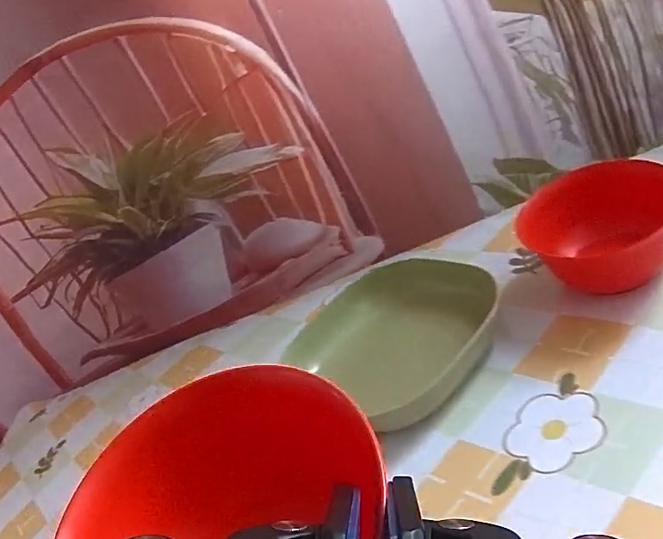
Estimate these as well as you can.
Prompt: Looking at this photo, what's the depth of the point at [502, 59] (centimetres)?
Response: 60.9 centimetres

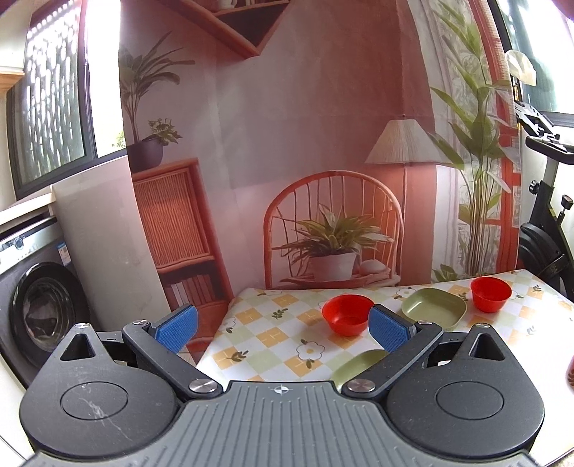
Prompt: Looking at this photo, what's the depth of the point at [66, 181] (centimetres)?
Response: 93.9 centimetres

